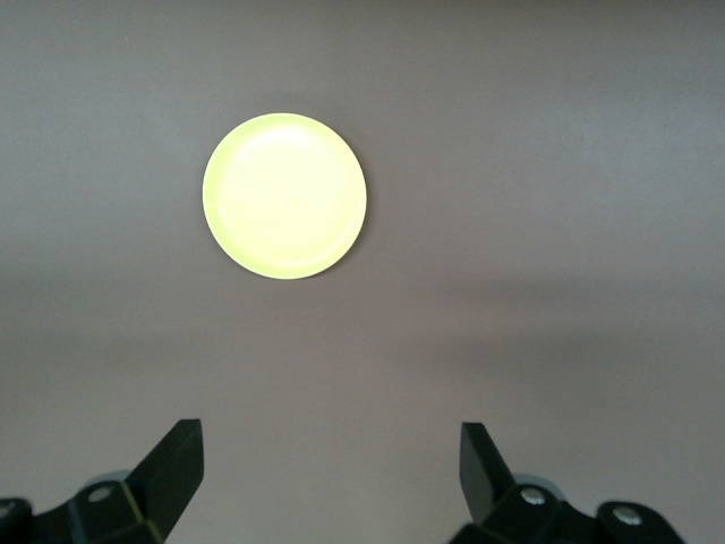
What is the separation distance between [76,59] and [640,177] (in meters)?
0.66

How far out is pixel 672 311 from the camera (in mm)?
534

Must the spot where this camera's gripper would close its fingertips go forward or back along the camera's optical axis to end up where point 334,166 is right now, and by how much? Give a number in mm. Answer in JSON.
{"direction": "forward", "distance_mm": 335}

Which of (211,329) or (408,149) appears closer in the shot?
(408,149)

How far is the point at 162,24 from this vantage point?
0.48 meters

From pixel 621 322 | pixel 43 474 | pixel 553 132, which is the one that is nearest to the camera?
pixel 553 132

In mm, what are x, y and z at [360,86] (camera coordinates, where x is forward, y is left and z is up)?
(490, 5, 210)

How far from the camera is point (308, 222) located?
511mm

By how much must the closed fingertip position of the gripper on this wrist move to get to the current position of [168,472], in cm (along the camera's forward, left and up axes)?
(-4.1, 4.5, 0.4)

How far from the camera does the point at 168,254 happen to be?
523 millimetres

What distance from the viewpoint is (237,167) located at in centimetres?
49.9

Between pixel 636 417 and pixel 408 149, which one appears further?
pixel 636 417

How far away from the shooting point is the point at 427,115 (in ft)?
1.63

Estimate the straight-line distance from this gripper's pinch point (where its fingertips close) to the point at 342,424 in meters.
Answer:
0.42

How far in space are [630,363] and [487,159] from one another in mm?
313

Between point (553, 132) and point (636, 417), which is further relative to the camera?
point (636, 417)

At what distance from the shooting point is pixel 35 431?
0.56 meters

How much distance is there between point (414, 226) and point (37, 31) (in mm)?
470

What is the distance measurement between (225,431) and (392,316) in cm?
26.2

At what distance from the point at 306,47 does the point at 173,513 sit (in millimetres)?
480

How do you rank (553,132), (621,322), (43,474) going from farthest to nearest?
1. (43,474)
2. (621,322)
3. (553,132)

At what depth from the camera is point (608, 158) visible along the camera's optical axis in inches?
19.82

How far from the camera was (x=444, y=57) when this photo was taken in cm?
48.5

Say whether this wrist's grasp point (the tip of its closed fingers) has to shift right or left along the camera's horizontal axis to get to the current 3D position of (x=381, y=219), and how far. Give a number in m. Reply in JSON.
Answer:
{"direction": "right", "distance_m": 0.029}

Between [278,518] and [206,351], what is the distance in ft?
0.81

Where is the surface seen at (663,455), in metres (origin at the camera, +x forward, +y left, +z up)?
(0.566, -0.388, -0.236)

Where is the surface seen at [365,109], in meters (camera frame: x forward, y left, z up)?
(0.495, 0.000, 0.186)
